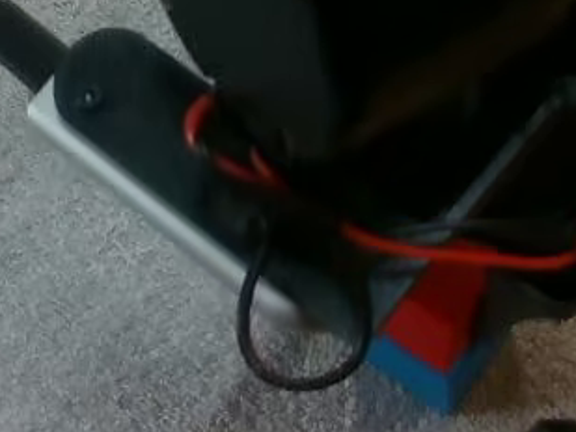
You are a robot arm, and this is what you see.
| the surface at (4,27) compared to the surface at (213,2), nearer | the surface at (213,2) |
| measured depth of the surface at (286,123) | 194 mm |
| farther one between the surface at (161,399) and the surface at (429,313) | the surface at (161,399) |
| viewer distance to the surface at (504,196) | 219 mm |
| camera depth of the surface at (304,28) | 167 mm |
